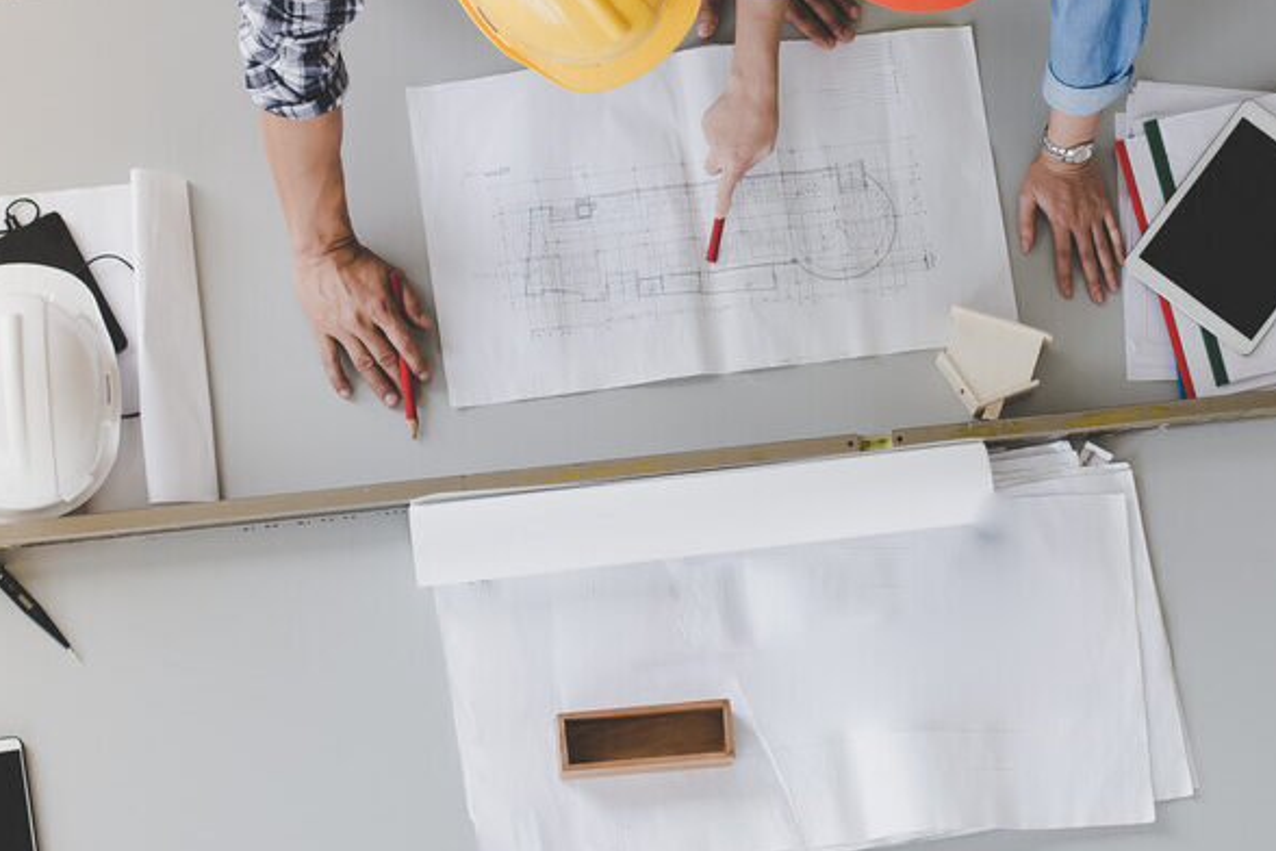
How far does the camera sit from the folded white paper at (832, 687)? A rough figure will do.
2.2 metres.
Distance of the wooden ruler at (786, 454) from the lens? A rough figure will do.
2.2 metres.
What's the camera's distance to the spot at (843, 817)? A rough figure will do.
2.1 metres.
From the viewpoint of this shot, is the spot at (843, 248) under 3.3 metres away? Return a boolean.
True
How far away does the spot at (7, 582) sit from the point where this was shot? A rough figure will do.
2.2 metres.
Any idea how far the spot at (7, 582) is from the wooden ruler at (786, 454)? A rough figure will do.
0.9 metres.
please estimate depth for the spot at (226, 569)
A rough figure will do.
2.2 metres.
